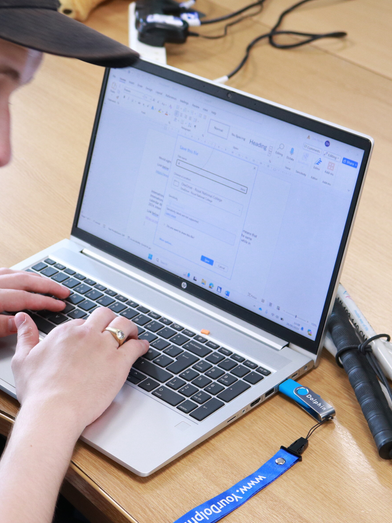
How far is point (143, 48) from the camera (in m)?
1.477
